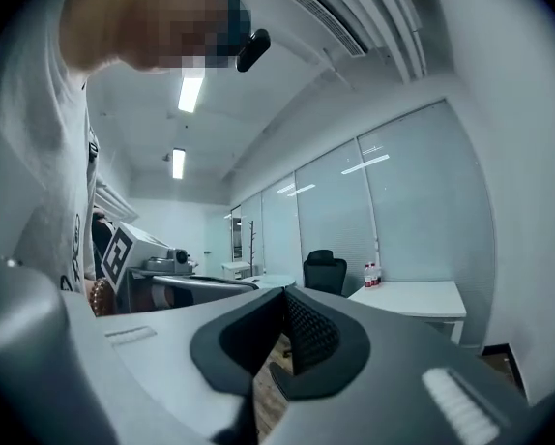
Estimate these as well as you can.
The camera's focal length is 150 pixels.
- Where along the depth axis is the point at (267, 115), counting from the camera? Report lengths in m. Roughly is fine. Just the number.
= 2.1
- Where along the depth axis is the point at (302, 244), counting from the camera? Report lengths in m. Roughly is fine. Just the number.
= 2.0
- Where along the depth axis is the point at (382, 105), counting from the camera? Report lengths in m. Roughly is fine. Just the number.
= 1.0
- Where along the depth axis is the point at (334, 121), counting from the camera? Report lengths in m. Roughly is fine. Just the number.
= 1.5
